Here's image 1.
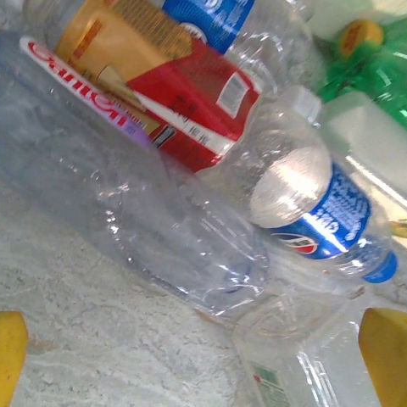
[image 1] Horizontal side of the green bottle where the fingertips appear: left
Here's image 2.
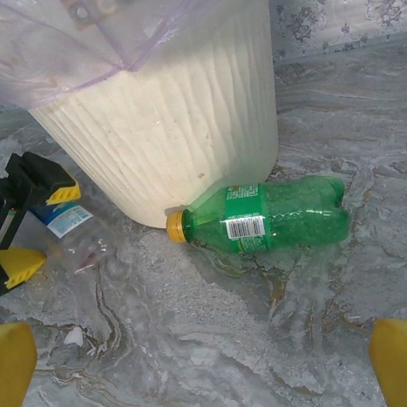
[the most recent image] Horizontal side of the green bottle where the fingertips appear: left
